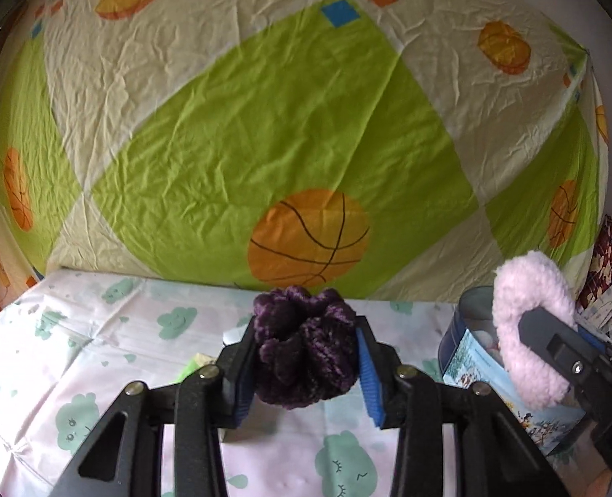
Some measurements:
Q1. How much distance lies between the point at (408, 56) and the hanging sheet seen at (274, 131), point to point?
A1. I'd say 0.193 m.

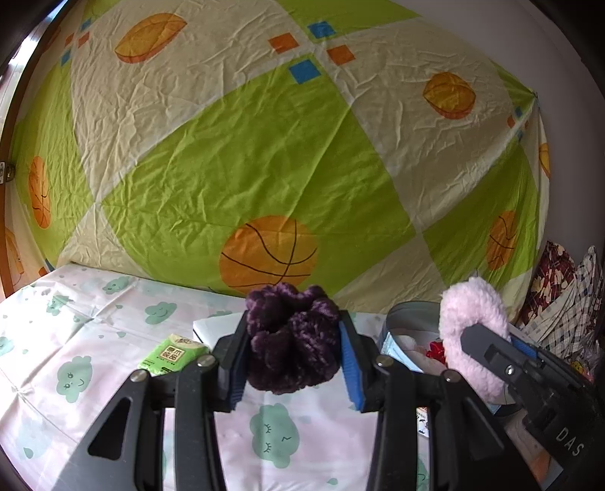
Q2. How much distance lies between the point at (258, 251) and the green tissue pack seen at (171, 355), point to point?
A2. I'd say 0.198 m.

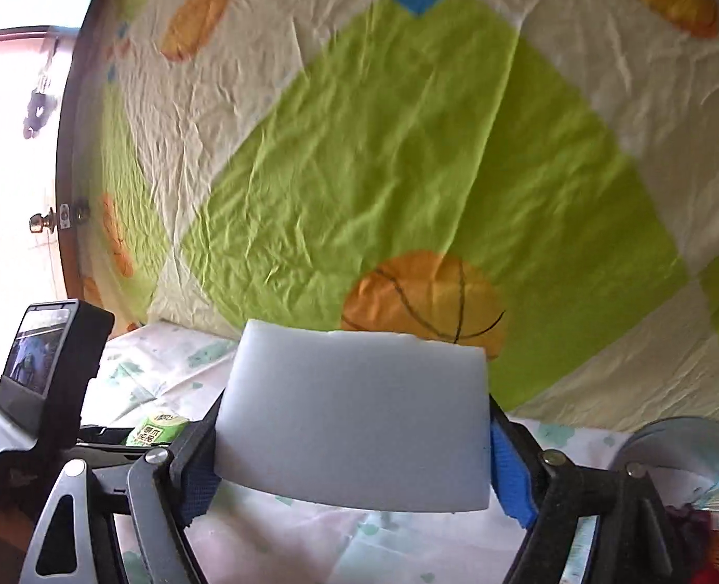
Q3. How much distance lies between the white foam sponge block seen at (350, 425) and the point at (165, 191), point to point?
A3. I'd say 0.381 m.

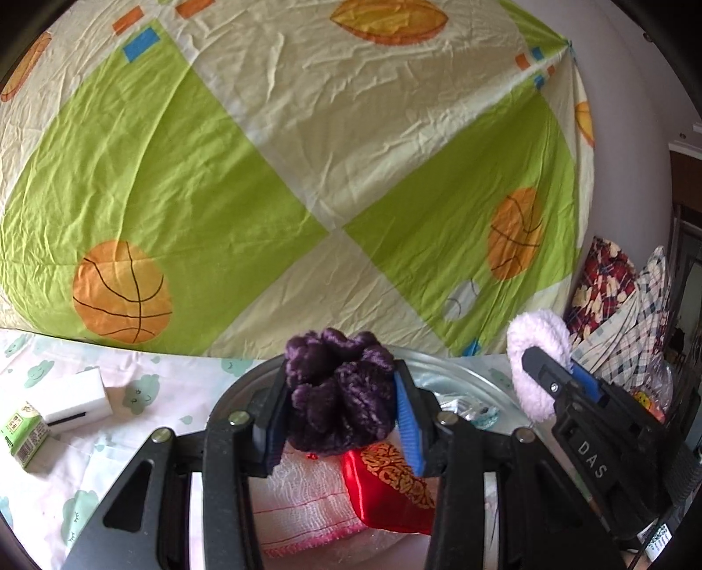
Q4. How much distance lies between the point at (470, 315) and the purple scrunchie seen at (340, 392), point to point?
A4. I'd say 0.363 m.

